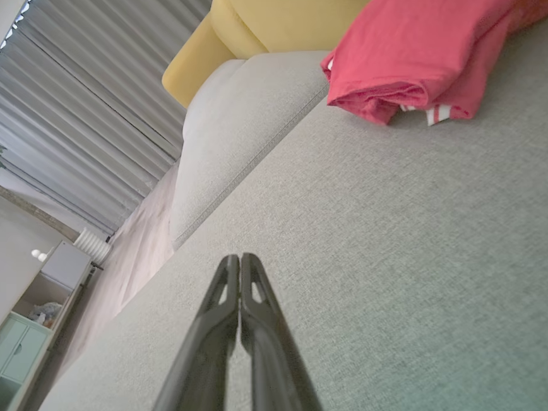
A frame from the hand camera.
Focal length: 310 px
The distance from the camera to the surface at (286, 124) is 60.1 centimetres.
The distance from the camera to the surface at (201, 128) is 109.5 centimetres.
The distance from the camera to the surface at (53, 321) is 217.0 centimetres.
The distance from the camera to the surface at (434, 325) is 14.6 centimetres.
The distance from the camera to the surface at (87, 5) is 292.1 centimetres.
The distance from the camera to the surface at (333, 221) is 23.2 centimetres.
